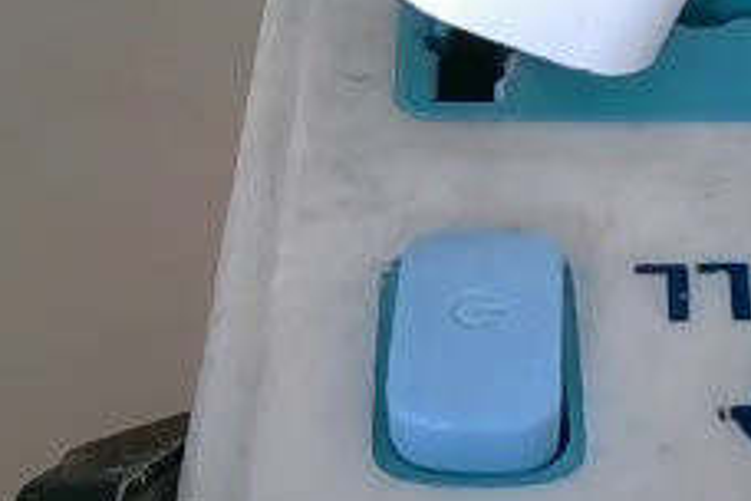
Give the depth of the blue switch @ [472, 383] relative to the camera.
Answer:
2.9 inches
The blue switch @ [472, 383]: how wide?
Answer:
0.4 inches
